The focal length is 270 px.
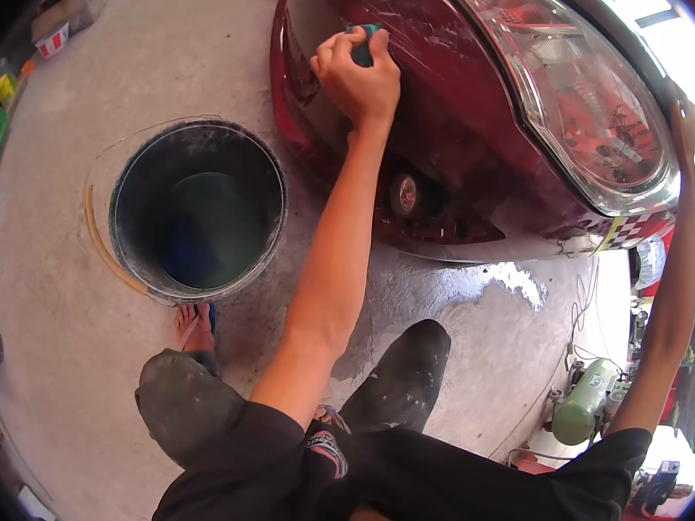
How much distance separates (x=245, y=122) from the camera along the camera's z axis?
70.6cm

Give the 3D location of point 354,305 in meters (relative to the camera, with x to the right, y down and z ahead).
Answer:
(0.008, 0.054, 0.315)

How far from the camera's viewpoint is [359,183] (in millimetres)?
279

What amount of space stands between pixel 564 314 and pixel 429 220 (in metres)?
2.014

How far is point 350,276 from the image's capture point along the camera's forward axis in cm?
29.9

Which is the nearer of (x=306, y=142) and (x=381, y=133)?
(x=381, y=133)

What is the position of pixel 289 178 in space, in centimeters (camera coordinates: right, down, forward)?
(-17.4, -24.5, 76.6)

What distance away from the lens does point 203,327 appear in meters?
0.591

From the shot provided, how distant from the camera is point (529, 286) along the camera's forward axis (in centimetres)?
130.8

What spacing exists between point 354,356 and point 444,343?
32.1 centimetres

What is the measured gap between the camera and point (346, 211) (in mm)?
282

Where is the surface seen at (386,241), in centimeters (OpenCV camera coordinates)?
(8.4, -4.2, 57.6)

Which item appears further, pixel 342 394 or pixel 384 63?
pixel 342 394

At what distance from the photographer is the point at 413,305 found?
0.904m

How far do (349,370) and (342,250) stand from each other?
0.610 metres

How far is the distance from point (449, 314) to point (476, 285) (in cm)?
21.7

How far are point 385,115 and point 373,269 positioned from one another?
616 mm

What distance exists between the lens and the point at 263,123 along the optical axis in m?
0.737

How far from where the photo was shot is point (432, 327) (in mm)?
604

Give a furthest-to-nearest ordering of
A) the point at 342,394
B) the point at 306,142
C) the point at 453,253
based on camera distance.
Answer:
the point at 453,253 > the point at 342,394 > the point at 306,142

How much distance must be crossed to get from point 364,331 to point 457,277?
1.514 ft

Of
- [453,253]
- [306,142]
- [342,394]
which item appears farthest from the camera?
[453,253]
